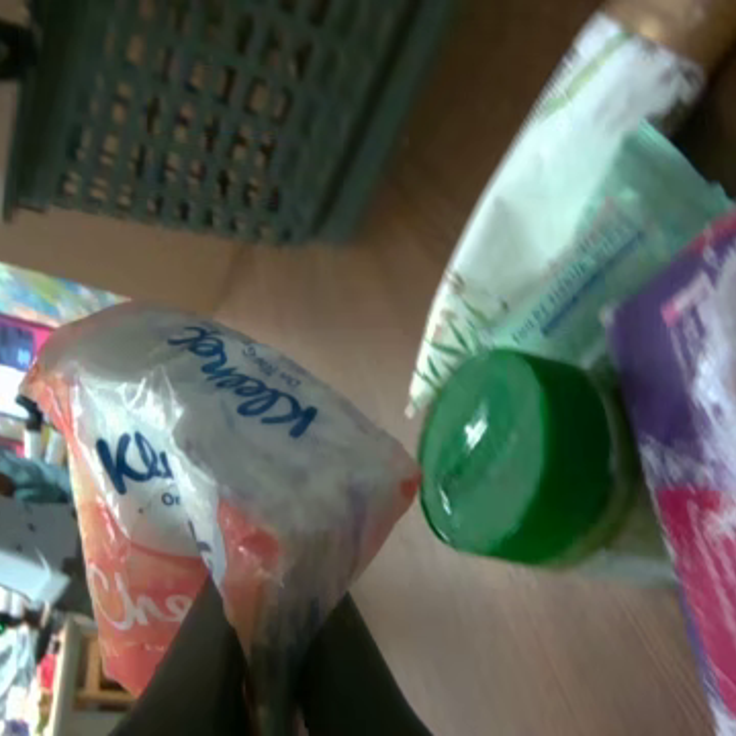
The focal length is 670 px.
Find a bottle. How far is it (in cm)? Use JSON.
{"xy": [534, 499], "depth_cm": 18.0}
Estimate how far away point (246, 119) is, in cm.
50.4
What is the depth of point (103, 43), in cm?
43.5
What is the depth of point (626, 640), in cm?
23.7
